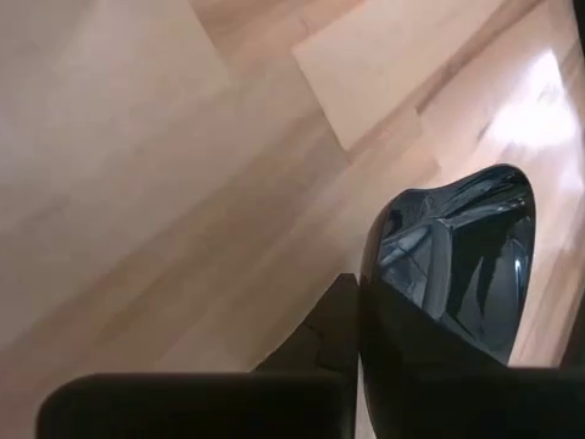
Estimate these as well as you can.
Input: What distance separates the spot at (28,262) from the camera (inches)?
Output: Its depth is about 3.6 in.
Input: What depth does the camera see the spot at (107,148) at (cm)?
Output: Looks like 10.0 cm.
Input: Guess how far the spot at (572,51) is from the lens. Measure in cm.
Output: Its depth is about 31.1 cm.
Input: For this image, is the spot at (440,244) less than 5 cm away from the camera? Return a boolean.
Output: false
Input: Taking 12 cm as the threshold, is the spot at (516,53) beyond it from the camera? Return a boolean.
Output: true
